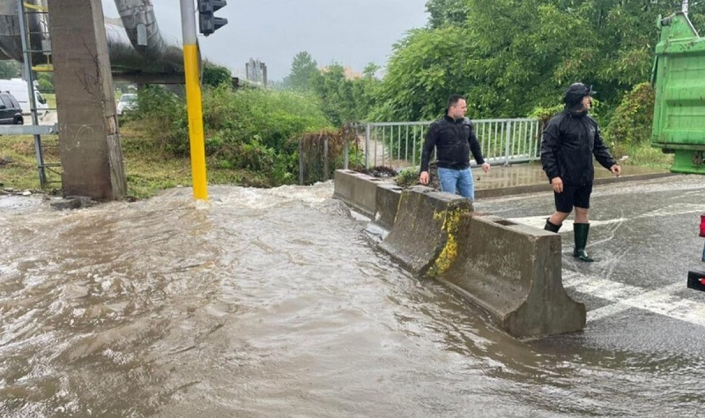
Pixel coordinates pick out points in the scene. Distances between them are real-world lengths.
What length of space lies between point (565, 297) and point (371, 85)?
20585mm

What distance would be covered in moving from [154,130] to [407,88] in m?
8.99

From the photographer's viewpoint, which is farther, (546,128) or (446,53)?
(446,53)

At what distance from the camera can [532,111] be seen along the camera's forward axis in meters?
17.6

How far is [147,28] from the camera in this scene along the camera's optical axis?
515 inches

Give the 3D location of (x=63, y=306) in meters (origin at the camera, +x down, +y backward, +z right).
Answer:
(0.81, -4.49, -2.40)

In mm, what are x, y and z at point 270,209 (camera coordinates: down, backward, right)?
(7, -8555, -1290)

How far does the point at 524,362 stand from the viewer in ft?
11.8

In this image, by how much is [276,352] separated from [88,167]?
6.84 metres

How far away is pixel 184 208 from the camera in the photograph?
8.49 meters

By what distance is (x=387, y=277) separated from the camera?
5293 millimetres

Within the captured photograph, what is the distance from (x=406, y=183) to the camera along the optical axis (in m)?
10.2

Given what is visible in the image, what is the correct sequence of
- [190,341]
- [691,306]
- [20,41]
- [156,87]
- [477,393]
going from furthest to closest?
[156,87] → [20,41] → [691,306] → [190,341] → [477,393]

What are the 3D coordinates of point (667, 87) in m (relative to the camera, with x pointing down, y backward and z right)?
(-0.98, -4.39, 2.56)

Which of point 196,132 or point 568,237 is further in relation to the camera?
point 196,132

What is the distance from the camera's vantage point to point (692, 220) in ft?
25.5

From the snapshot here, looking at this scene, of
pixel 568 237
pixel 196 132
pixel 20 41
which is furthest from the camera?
pixel 20 41

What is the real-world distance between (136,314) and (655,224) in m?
6.86

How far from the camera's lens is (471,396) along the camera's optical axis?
10.3 feet

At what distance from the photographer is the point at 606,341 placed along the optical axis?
3.92 m

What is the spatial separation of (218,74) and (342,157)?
447 inches

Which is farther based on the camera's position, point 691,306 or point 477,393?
point 691,306

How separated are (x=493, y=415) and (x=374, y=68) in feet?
76.8
